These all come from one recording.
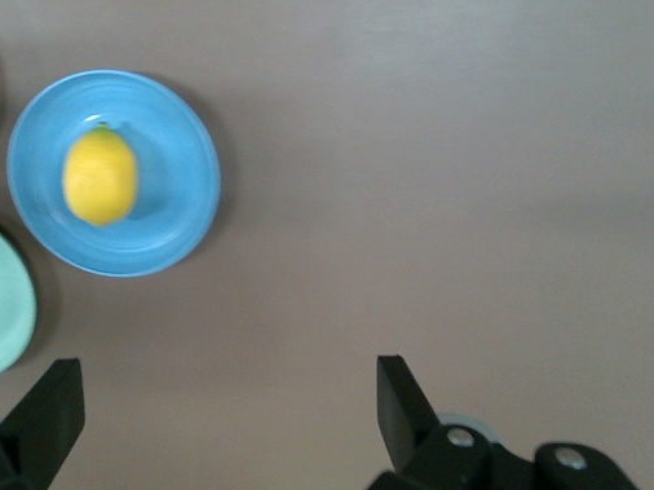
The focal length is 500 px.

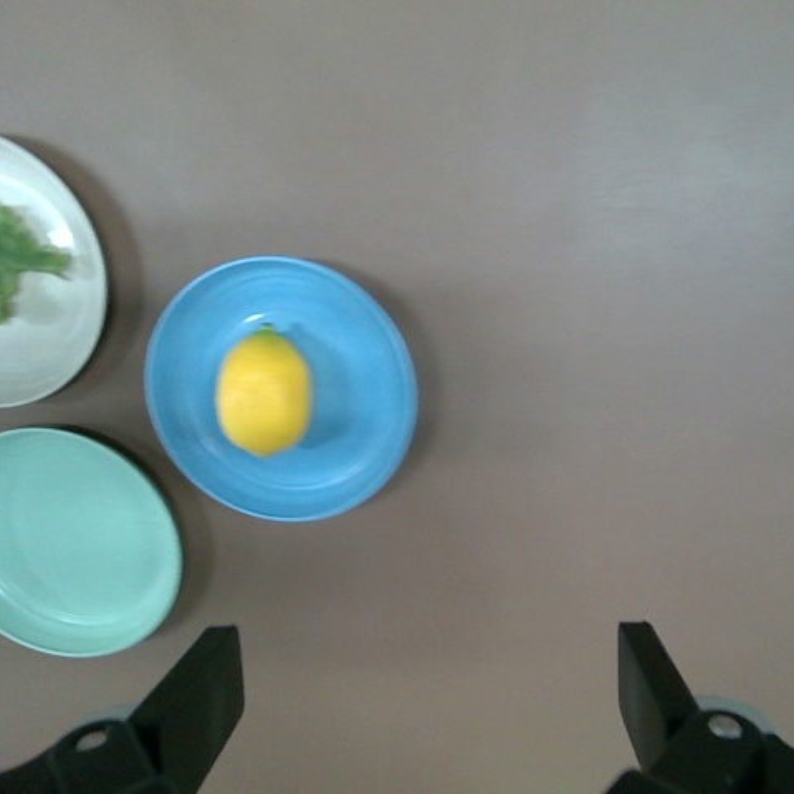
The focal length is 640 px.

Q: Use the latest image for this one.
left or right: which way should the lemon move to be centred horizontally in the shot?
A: Right.
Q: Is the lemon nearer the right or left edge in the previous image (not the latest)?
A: Left.
